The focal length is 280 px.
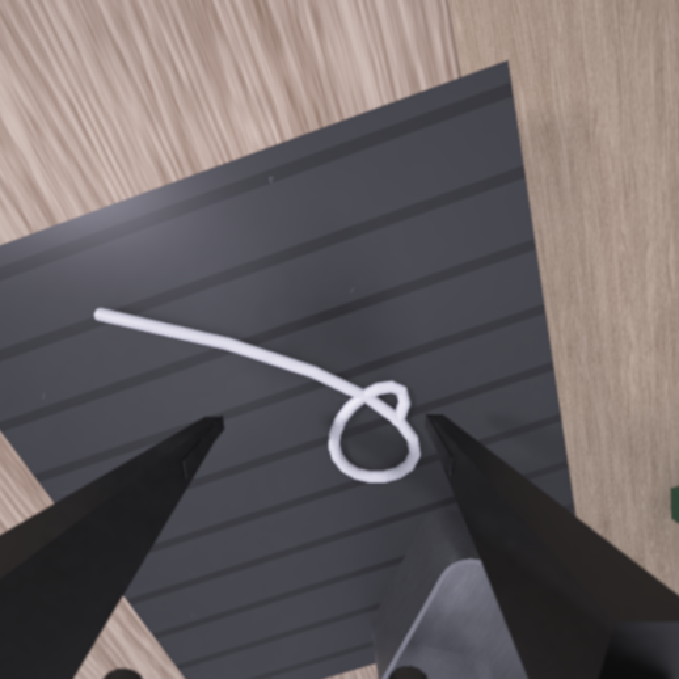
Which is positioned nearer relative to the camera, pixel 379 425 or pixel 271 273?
pixel 271 273

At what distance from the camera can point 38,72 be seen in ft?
0.441

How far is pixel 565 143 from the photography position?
0.766 m

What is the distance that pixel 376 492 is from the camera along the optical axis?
0.190 m

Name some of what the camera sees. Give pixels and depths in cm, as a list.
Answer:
- tray (452, 619): 21.5 cm

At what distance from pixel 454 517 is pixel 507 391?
0.095 meters

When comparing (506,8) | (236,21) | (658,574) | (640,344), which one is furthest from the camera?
(658,574)

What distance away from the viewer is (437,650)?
221mm

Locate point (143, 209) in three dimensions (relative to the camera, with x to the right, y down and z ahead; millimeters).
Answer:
(-100, -66, 147)

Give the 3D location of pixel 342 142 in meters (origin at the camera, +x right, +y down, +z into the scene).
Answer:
(0.002, -0.098, 0.142)

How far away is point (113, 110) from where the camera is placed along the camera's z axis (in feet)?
0.454

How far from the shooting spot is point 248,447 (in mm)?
179

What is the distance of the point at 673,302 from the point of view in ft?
2.870

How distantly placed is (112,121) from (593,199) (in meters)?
1.117

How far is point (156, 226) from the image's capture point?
0.149 meters

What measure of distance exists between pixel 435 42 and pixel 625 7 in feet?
3.681

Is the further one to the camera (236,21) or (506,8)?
(506,8)

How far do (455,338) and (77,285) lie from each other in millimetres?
213
